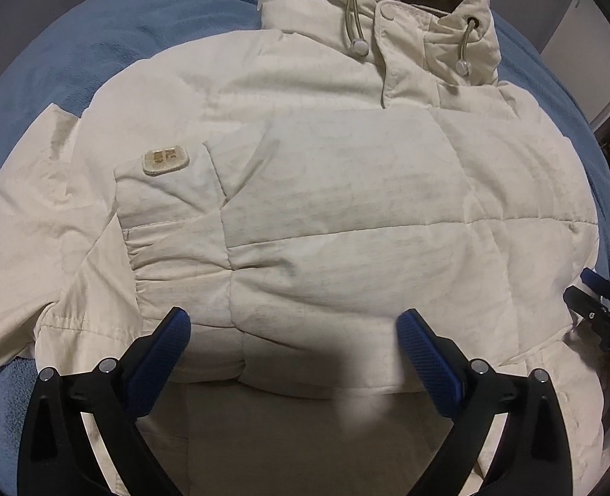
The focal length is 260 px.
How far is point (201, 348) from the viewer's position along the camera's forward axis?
9.6 cm

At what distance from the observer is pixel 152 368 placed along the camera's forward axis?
6.7 centimetres

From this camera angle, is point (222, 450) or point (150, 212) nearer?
point (222, 450)

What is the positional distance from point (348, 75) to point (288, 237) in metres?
0.145

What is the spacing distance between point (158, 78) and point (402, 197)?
0.651 ft

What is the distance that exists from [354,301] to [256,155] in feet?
0.271

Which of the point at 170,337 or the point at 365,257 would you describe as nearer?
the point at 170,337

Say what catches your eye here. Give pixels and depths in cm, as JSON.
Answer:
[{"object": "jacket", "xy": [337, 202], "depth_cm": 11.3}]

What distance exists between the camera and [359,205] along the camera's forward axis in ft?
0.372

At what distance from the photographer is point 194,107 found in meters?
0.142

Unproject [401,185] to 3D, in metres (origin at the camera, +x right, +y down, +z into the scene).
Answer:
(0.048, -0.030, 0.117)

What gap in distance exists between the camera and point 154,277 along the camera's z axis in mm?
103

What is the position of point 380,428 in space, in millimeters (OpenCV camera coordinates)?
(35, 81, 91)

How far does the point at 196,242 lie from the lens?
0.107 metres

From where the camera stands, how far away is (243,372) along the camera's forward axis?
9.9cm

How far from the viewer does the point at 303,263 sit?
0.105 metres

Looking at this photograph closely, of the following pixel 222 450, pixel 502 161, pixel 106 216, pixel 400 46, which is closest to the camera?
pixel 222 450

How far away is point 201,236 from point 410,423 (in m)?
0.131
